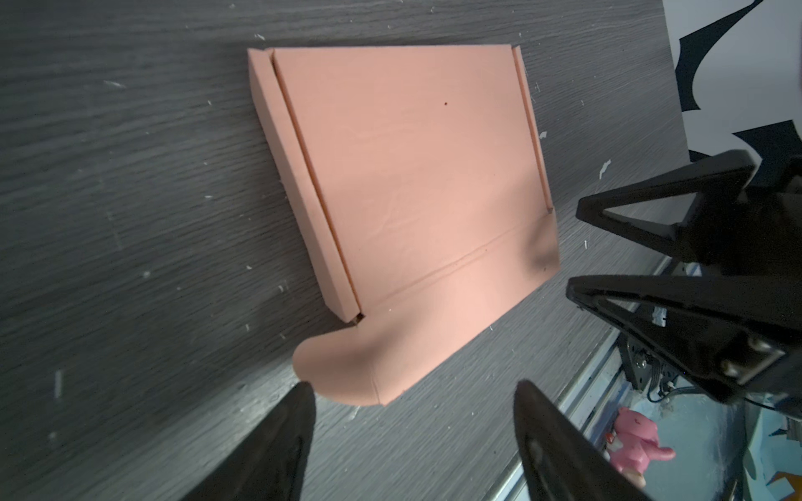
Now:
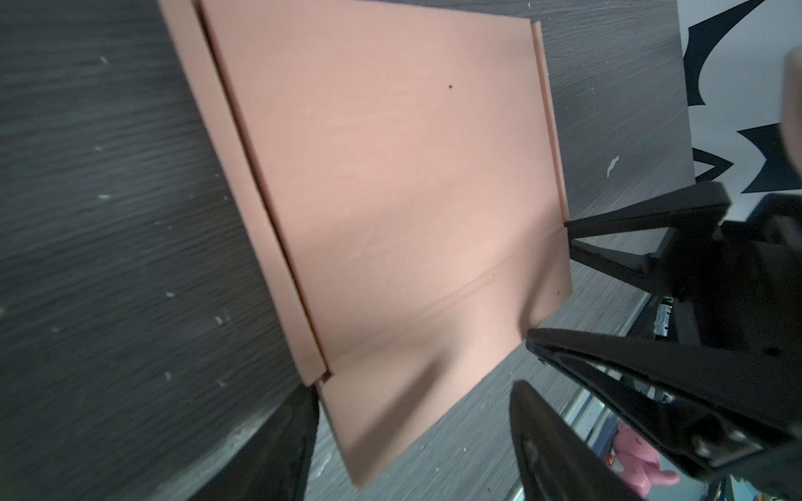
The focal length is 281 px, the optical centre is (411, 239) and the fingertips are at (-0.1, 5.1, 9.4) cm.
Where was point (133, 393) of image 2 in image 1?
[225, 338]
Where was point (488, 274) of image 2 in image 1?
[481, 249]
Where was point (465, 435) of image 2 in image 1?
[472, 401]
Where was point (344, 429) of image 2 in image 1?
[373, 357]
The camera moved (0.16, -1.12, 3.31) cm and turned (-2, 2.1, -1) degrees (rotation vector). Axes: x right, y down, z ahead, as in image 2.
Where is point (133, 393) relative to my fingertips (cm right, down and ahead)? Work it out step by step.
Same point in image 1: (225, 338)
Lens distortion: small
With the camera's turn undone = (225, 338) rotated by (2, -2.1, 1) degrees = (210, 326)
Shift in x = 210 - 133 = 77 px
Pixels from centre = 210 - 411 = -201 px
Depth = (focal length × move right - pixels from centre × move ahead) / shift = (281 × 0.16 - (-201) × 3.31) / 77 = (44.96 - (-665.31)) / 77 = 710.27 / 77 = 9.2 cm
Right of the camera ≈ -9.1 cm
Down from the camera ≈ 4.8 cm
From the fingertips = (right, down, depth) - fingertips = (-9.1, 4.8, 9.2) - (-0.1, 5.1, 9.4) = (-9.0, -0.3, -0.2) cm
Is that point where the fingertips would close? no
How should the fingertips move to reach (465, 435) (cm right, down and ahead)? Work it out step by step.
Same point in image 1: (472, 401)
Lens distortion: small
With the camera's turn undone = (472, 401) rotated by (2, -2.1, 1) degrees = (458, 388)
Shift in y = 388 - 435 = -47 px
Pixels from centre = 388 - 239 = 149 px
Depth = (focal length × move down - pixels from centre × move ahead) / shift = (281 × (-1.12) - 149 × 3.31) / (-47) = (-314.72 - 493.19) / (-47) = -807.91 / (-47) = 17.2 cm
Right of the camera ≈ 3.3 cm
Down from the camera ≈ 11.3 cm
From the fingertips = (right, down, depth) - fingertips = (3.3, 11.3, 17.2) - (-0.1, 5.1, 9.4) = (3.4, 6.2, 7.8) cm
Is that point where the fingertips would close? no
